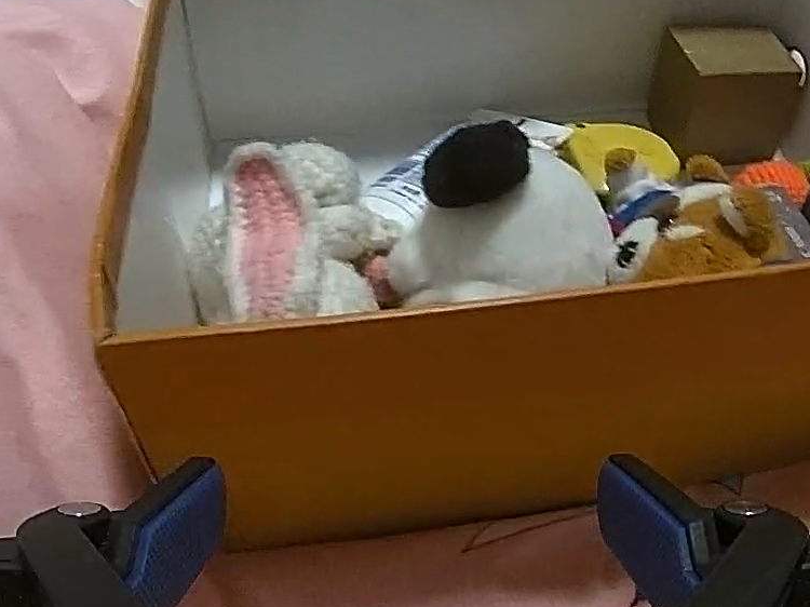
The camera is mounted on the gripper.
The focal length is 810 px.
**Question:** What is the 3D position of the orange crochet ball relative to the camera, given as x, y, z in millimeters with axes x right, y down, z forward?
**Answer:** (153, -42, 309)

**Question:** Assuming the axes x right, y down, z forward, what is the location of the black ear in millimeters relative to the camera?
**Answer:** (16, -34, 238)

